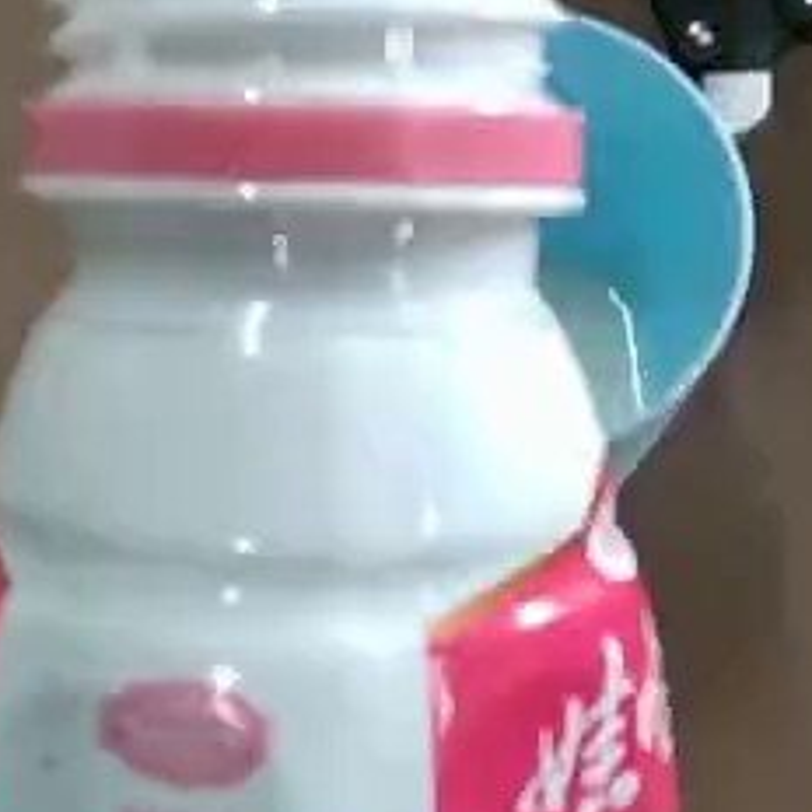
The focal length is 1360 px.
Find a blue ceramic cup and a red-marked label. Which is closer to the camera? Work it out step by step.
Blue ceramic cup: at (642, 274), depth: about 23.0 cm
Red-marked label: at (547, 694), depth: about 8.8 cm
Comparison: 8.8 < 23.0
Closer to the camera: red-marked label
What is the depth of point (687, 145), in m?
0.207
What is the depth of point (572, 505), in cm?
9.2
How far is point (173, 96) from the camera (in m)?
0.084
